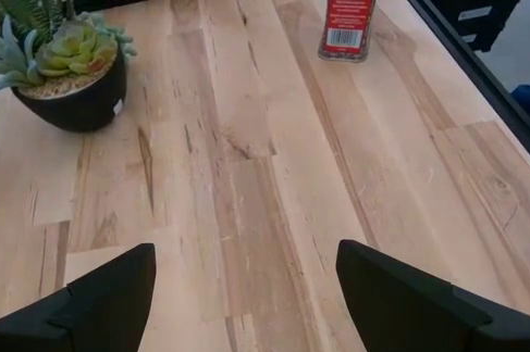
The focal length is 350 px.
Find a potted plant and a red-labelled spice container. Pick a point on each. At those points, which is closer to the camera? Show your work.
Potted plant: at (58, 60), depth: about 28.0 cm
Red-labelled spice container: at (348, 15), depth: about 31.3 cm
Depths: 28.0 < 31.3
Closer: potted plant
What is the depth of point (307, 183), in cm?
28.0
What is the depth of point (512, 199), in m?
0.249
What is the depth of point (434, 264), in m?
0.232
